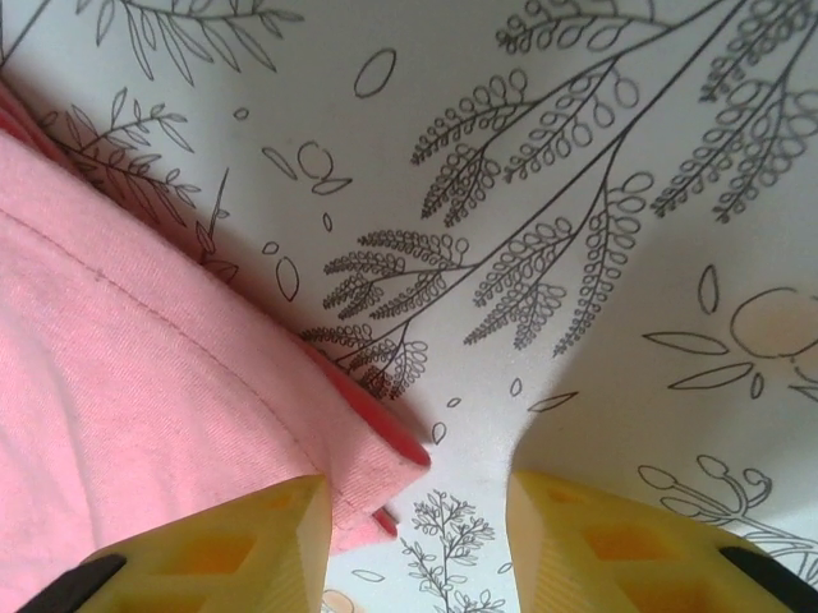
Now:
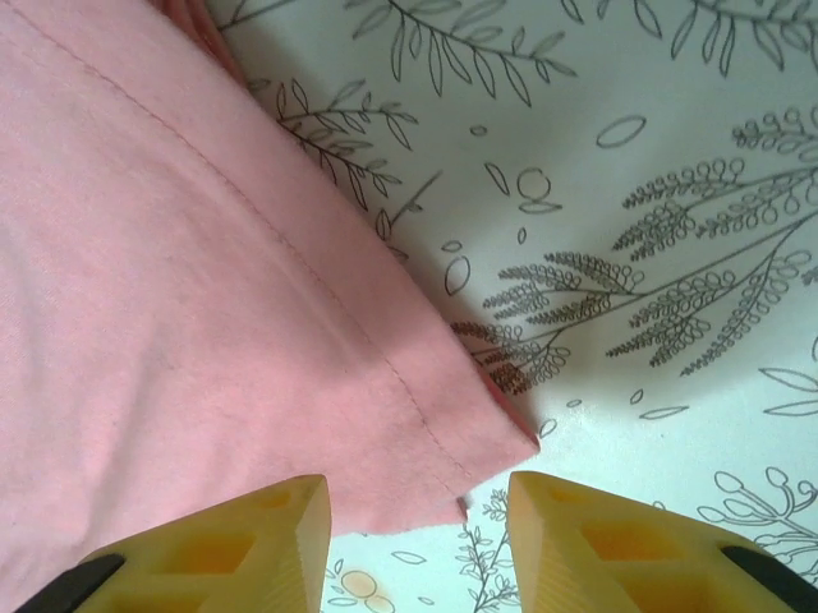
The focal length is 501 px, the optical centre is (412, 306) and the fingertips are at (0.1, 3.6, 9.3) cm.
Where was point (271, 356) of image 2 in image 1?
[154, 392]
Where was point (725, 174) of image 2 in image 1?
[508, 94]
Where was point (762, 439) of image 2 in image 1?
[679, 422]
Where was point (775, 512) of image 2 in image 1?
[727, 510]
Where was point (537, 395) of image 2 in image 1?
[414, 397]
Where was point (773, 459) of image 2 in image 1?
[701, 444]
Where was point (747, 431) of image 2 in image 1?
[656, 413]
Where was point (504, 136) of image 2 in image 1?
[266, 112]
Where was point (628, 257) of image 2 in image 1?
[442, 223]
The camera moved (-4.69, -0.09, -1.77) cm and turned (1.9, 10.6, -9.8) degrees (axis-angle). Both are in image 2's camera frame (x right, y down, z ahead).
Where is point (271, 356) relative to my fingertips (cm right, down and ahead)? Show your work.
In image 1: (154, 392)
Lens distortion: small
With the camera's turn undone = (154, 392) rotated by (-1.9, -10.6, 9.8) degrees = (7, 361)
Disparity in x = 7 - 271 = -264 px
Pixels from centre = 7 - 412 = -405 px
Depth = (focal length · move right - pixels from centre · move ahead) / disparity = (501 · (-4.69) - (-405) · (-1.77)) / (-264) = (-2349.69 - 716.85) / (-264) = -3066.54 / (-264) = 11.6 cm
Right of the camera = (x - centre x) · depth / focal length = (271 - 412) · 11.6 / 501 = -3.3 cm
Down from the camera = (y - centre y) · depth / focal length = (356 - 306) · 11.6 / 501 = 1.2 cm
Offset = (right, down, depth) - fingertips = (-3.3, 1.2, 11.6) - (0.1, 3.6, 9.3) = (-3.4, -2.4, 2.3) cm
Would closing now pinch that exact spot? no
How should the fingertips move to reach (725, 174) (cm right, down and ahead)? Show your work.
In image 1: (508, 94)
Lens distortion: small
With the camera's turn undone = (508, 94) rotated by (-1.9, -10.6, 9.8) degrees = (446, 129)
Disparity in x = 446 - 725 = -279 px
Pixels from centre = 446 - 412 = 34 px
Depth = (focal length · move right - pixels from centre · move ahead) / disparity = (501 · (-4.69) - 34 · (-1.77)) / (-279) = (-2349.69 - (-60.18)) / (-279) = -2289.51 / (-279) = 8.2 cm
Right of the camera = (x - centre x) · depth / focal length = (725 - 412) · 8.2 / 501 = 5.1 cm
Down from the camera = (y - centre y) · depth / focal length = (174 - 306) · 8.2 / 501 = -2.2 cm
Offset = (right, down, depth) - fingertips = (5.1, -2.2, 8.2) - (0.1, 3.6, 9.3) = (5.0, -5.8, -1.1) cm
Would closing now pinch that exact spot? no
